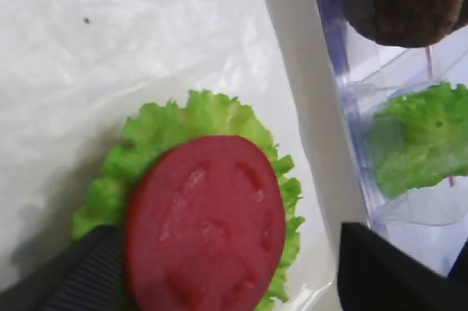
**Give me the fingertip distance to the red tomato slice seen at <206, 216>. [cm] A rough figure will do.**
4

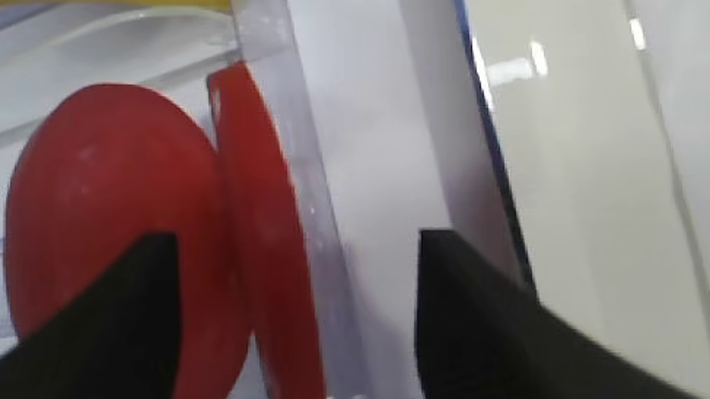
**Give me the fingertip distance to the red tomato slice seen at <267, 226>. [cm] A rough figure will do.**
2

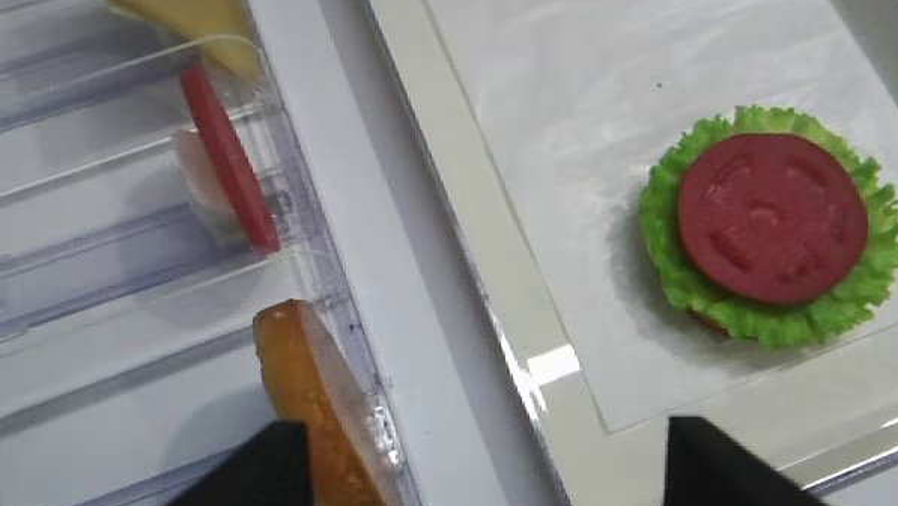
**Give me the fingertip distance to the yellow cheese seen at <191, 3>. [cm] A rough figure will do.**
30

